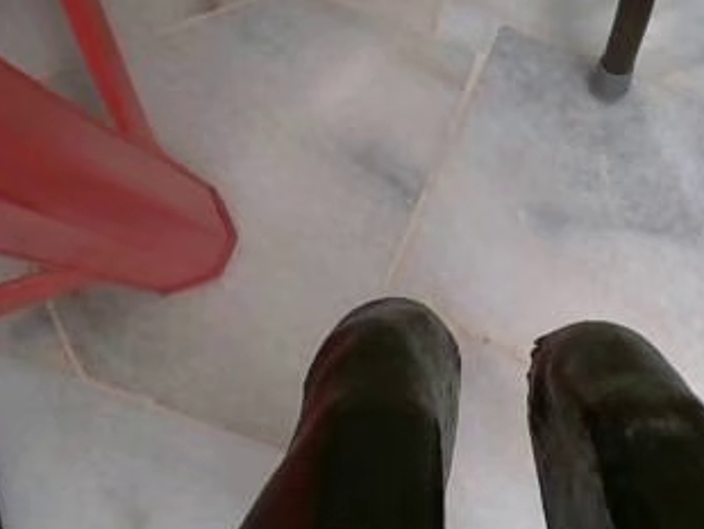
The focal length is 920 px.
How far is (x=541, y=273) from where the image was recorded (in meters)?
0.66

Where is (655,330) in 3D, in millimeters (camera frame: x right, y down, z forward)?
(220, 48, 649)

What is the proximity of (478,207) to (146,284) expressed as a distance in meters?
0.24

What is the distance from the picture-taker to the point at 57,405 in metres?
0.67

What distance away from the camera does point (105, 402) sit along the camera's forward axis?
26.41 inches

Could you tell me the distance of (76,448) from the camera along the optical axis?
670 millimetres

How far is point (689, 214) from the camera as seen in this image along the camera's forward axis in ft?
2.15

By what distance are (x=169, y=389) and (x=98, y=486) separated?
85 mm

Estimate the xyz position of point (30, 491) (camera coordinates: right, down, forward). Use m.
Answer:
(-0.227, 0.162, 0.670)

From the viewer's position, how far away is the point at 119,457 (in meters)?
0.67

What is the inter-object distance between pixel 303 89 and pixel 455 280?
17.8cm

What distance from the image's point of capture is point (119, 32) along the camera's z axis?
699 mm

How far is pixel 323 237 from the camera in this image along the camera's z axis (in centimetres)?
67.2

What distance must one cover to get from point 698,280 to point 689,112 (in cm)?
12.4

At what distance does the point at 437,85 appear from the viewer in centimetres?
67.4

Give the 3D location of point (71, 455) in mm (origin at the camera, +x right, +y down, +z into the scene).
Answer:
(-198, 137, 670)

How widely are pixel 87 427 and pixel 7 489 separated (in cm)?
7.0

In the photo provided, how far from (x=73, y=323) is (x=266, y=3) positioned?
0.27 metres
